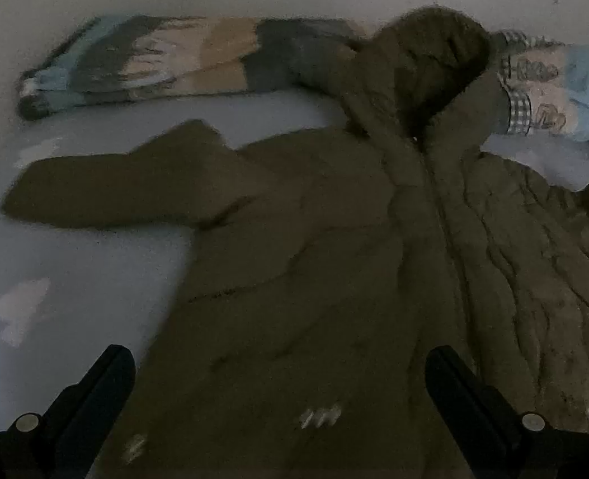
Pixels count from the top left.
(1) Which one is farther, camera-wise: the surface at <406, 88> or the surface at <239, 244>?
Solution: the surface at <406, 88>
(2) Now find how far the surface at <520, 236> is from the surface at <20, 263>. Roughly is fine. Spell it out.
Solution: six hundred seventy-three millimetres
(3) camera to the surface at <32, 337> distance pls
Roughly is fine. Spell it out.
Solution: two hundred ninety-four millimetres
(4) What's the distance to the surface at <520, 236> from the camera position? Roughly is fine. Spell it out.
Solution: three hundred sixty-five millimetres
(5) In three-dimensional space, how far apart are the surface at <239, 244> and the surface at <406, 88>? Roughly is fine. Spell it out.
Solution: four hundred twenty-seven millimetres
